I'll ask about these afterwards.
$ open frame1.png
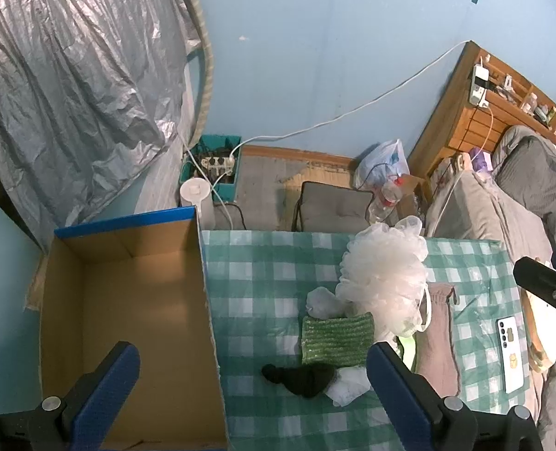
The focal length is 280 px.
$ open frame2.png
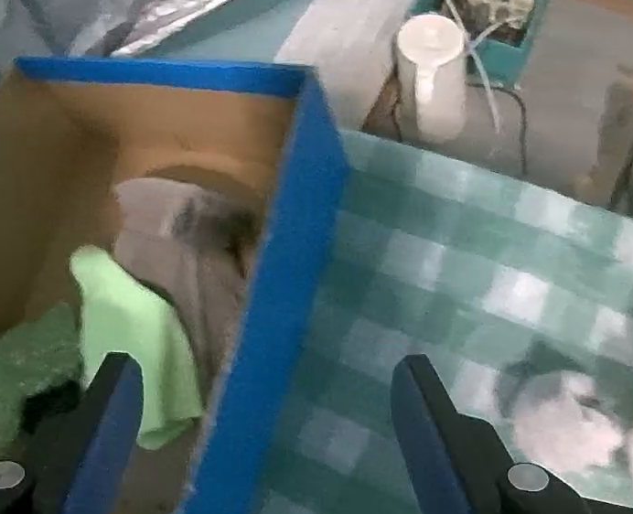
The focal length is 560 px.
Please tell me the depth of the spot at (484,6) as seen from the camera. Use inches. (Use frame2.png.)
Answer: 44.0
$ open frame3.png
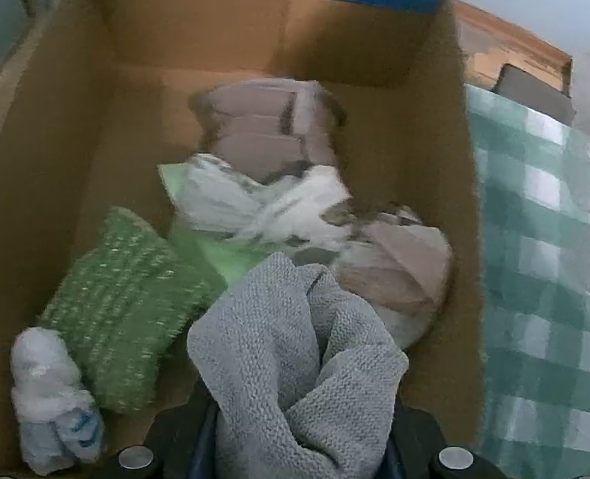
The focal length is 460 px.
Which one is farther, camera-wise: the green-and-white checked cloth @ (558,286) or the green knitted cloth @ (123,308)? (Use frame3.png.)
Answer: green-and-white checked cloth
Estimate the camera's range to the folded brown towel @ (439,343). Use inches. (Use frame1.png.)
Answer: 14.4
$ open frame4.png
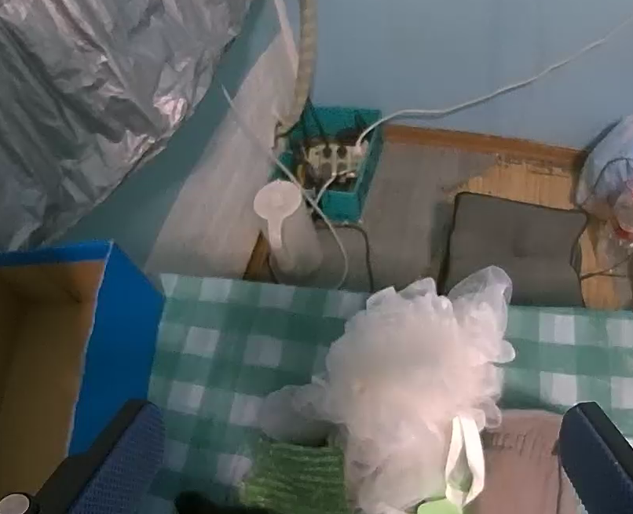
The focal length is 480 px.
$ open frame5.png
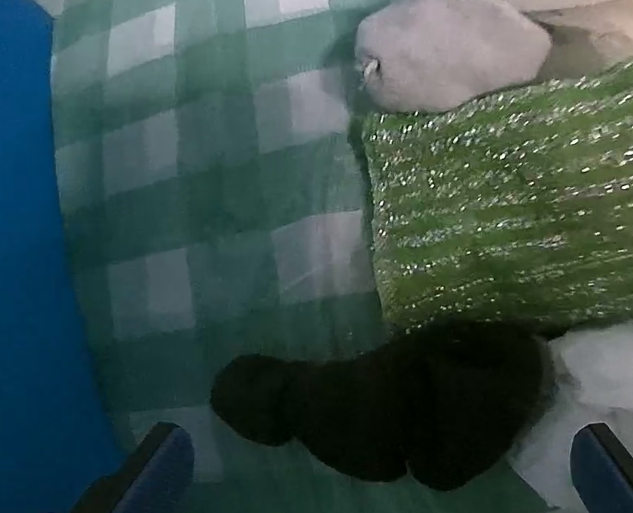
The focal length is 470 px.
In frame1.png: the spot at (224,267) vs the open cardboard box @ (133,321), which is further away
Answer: spot at (224,267)
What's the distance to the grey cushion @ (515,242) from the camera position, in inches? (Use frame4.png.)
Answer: 37.8
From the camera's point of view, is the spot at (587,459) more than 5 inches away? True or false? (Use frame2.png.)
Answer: true
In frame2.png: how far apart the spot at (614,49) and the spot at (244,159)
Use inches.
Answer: 44.7
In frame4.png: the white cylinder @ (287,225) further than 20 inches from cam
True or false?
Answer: true
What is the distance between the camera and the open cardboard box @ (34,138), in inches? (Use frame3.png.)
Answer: 8.5
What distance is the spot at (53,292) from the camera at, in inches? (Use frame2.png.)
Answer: 15.4
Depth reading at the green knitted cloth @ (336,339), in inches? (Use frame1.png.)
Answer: 14.3
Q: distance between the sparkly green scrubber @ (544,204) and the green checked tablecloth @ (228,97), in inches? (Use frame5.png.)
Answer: 4.9
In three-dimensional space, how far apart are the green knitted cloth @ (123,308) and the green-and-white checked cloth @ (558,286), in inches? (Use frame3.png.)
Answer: 11.6
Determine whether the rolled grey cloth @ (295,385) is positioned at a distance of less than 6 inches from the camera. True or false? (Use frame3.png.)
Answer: true
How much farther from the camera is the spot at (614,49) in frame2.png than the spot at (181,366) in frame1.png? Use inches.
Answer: 30.9
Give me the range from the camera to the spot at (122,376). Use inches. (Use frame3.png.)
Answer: 8.6
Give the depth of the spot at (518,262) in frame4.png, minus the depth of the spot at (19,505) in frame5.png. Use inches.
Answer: 33.2
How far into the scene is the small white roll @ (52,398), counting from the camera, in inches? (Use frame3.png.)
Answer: 7.9
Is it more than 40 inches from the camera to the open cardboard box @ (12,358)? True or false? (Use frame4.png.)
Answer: false
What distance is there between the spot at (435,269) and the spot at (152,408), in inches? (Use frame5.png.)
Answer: 4.6
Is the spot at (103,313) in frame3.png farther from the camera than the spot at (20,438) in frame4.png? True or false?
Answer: false
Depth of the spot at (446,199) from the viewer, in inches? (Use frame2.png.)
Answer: 13.8
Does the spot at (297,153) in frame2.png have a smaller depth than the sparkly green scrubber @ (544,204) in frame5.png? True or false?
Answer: false
